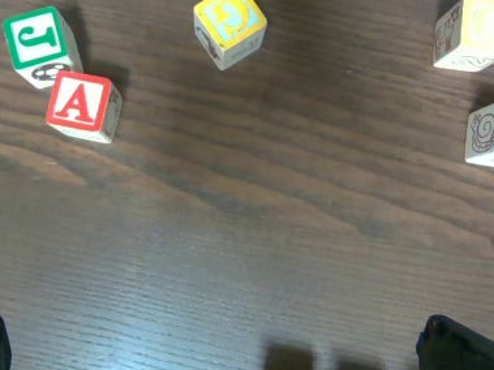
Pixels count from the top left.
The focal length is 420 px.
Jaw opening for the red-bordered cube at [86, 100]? 3.6 cm
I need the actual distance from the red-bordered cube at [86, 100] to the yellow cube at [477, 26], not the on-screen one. 21.4 cm
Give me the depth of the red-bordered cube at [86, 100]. 22.3 cm
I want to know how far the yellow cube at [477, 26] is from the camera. 22.7 cm
